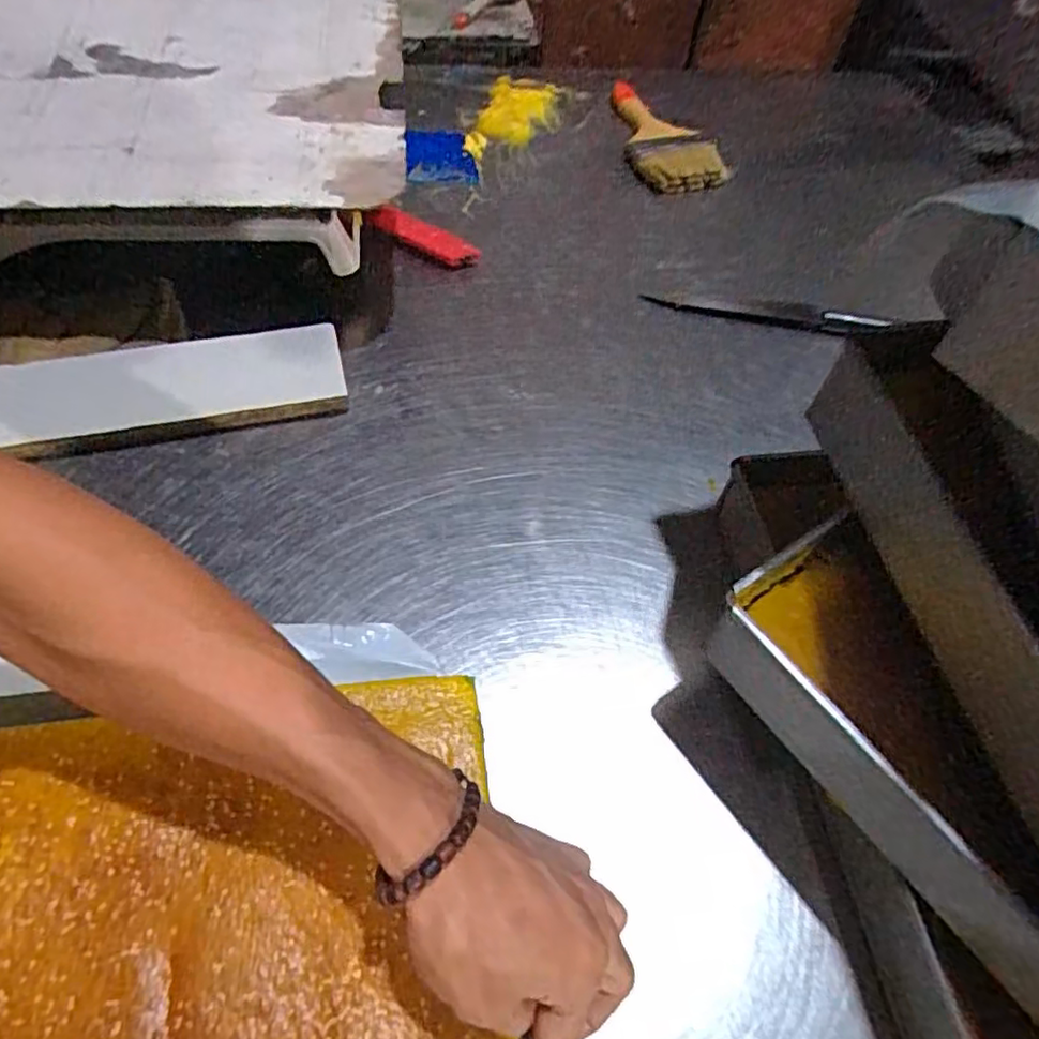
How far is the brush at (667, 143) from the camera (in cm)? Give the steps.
Edge pixels: (610, 95), (731, 176)
Real size across the view: about 17.2 cm
Size in the image = sqrt((731 - 610)^2 + (176 - 95)^2) = 146 px
Focal length: about 690 px
Depth = focal length * real size / size in the image = 690 * 17.2 / 146 = 81.3 cm
